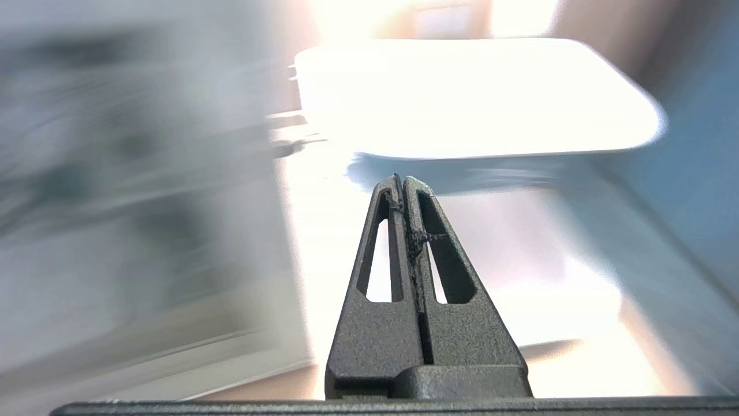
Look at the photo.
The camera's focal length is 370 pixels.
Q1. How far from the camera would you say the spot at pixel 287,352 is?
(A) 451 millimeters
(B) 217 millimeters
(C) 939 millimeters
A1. A

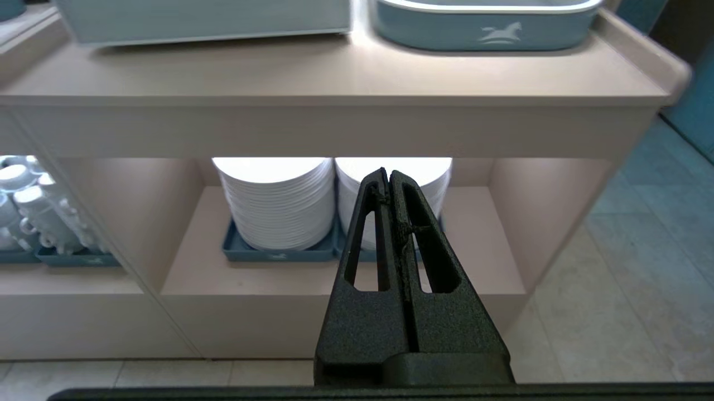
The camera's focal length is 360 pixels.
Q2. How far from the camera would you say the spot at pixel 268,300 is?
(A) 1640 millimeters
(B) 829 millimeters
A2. B

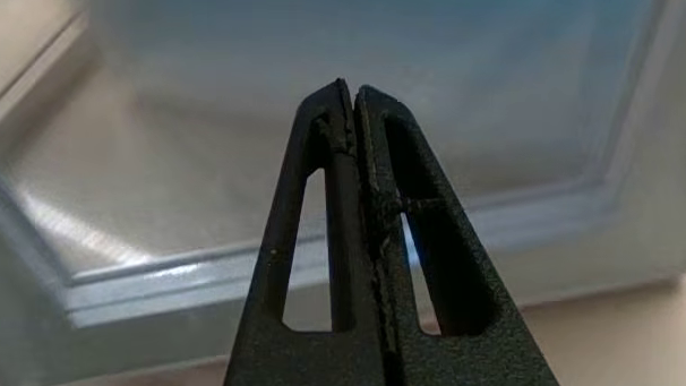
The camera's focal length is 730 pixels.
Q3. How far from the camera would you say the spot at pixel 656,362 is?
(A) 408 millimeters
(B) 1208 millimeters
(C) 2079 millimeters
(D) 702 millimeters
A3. A

